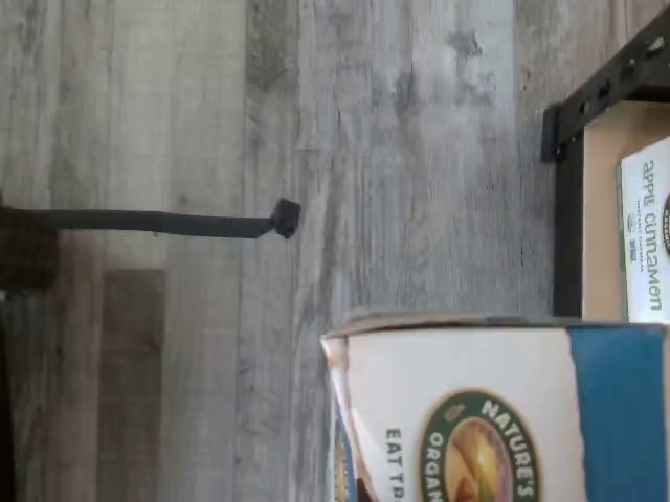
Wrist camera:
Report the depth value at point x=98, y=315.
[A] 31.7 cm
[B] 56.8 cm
B

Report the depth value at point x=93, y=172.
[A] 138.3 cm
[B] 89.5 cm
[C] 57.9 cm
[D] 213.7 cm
C

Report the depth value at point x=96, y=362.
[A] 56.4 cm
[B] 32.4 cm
A

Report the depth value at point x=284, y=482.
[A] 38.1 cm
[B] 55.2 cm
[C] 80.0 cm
B

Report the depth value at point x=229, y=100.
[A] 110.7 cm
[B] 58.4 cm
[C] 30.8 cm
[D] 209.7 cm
B

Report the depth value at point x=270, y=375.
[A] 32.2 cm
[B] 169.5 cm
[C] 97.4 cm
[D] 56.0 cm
D

